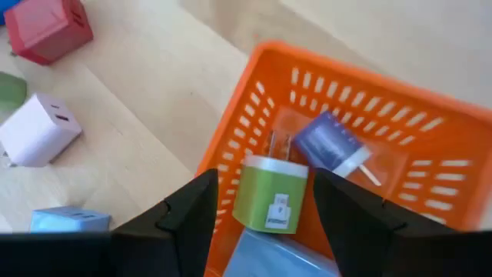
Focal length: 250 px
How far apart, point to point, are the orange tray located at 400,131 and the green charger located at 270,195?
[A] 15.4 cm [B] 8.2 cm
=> [B]
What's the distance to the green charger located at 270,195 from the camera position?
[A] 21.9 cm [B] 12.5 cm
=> [B]
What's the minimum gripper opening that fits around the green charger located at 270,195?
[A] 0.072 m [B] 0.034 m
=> [B]
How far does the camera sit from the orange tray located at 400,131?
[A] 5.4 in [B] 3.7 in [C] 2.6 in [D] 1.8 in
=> [A]
